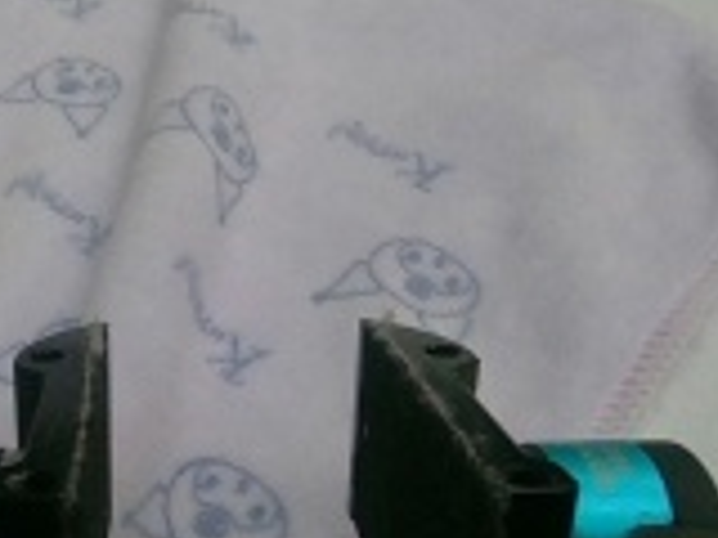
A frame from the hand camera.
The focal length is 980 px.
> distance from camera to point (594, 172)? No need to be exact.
21 centimetres
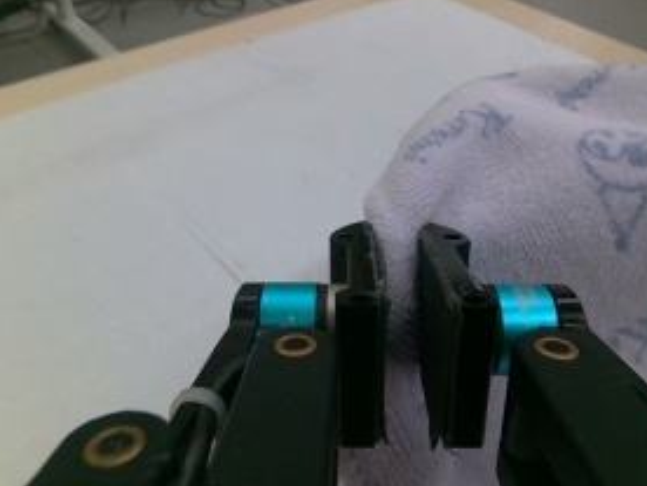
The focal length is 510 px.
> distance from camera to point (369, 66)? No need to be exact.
35 centimetres
